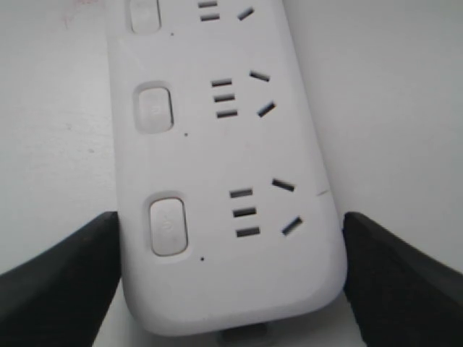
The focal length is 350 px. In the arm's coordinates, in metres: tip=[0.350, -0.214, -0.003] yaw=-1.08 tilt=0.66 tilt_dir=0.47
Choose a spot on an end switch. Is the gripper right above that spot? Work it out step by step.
End switch: at (168, 226)
Going straight down, the gripper lands at: (235, 252)
Gap right in the image ≈ -0.021 m
Gap up in the image ≈ 0.007 m
Image right, in the arm's axes = (cos(yaw), sin(yaw)) = (cos(-1.08), sin(-1.08)) = (0.471, -0.882)
Image up, in the arm's axes = (-sin(yaw), cos(yaw)) = (0.882, 0.471)
Move = gap right × image right + gap up × image up = -0.021 × (0.471, -0.882) + 0.007 × (0.882, 0.471) = (-0.004, 0.022) m
Target = tip + move = (0.350, -0.214) + (-0.004, 0.022) = (0.346, -0.192) m
Distance to move = √((-0.004)² + 0.022²) = 0.022 m
Lined up (within 0.02 m)? 0.022 ≥ 0.02, so no
